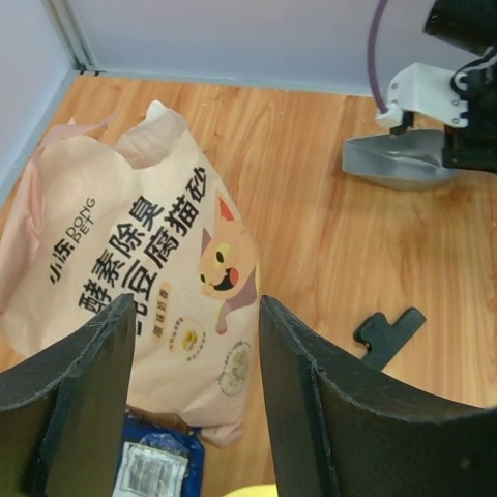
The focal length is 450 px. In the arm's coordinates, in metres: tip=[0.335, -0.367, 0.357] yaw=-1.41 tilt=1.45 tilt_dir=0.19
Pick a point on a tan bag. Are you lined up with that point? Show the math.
Tan bag: pixel (116, 237)
Going straight down, the gripper lands at: (266, 454)
Gap right in the image ~ -0.088 m
Gap up in the image ~ 0.122 m
Image right, in the arm's axes = (cos(yaw), sin(yaw)) = (cos(-1.41), sin(-1.41)) = (0.160, -0.987)
Image up, in the arm's axes = (-sin(yaw), cos(yaw)) = (0.987, 0.160)
Move = gap right * image right + gap up * image up = -0.088 * (0.160, -0.987) + 0.122 * (0.987, 0.160) = (0.106, 0.106) m
New position = tip + move = (0.335, -0.367) + (0.106, 0.106) = (0.441, -0.261) m
Length of the move = sqrt(0.106**2 + 0.106**2) = 0.150 m
Lined up (within 0.02 m)? 0.150 >= 0.02, so no
